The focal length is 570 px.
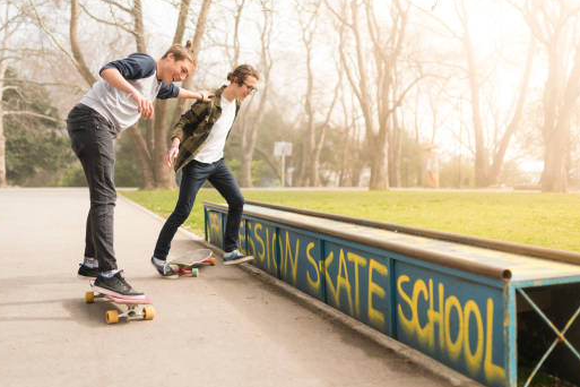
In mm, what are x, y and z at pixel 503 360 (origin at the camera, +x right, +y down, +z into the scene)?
(900, 702, 2403)

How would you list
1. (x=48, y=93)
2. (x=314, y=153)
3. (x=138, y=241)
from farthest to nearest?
(x=314, y=153) > (x=48, y=93) > (x=138, y=241)

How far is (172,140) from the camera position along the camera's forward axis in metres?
5.04

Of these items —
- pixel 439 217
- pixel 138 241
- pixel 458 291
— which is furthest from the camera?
pixel 439 217

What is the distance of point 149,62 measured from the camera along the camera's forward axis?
4095mm

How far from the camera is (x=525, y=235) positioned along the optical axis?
8.30 m

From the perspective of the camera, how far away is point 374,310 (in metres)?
3.41

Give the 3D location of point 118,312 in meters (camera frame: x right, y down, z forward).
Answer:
(-1.13, 0.79, 3.72)

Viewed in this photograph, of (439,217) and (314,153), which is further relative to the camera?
(314,153)

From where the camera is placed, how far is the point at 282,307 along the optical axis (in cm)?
409

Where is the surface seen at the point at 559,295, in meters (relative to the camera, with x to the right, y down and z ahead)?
(1.25, 0.48, 2.66)

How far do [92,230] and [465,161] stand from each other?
178 ft

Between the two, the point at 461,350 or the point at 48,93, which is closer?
the point at 461,350

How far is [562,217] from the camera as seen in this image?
36.2 ft

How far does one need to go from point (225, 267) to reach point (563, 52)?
25.0 m

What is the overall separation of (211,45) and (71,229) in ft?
53.0

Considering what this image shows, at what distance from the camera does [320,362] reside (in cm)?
295

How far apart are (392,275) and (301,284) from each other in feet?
4.90

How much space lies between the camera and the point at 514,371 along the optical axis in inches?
95.2

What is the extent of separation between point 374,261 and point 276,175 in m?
50.9

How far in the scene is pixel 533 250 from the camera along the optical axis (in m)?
3.01

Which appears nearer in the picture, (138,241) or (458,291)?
(458,291)

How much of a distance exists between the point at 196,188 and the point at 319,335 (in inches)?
90.8
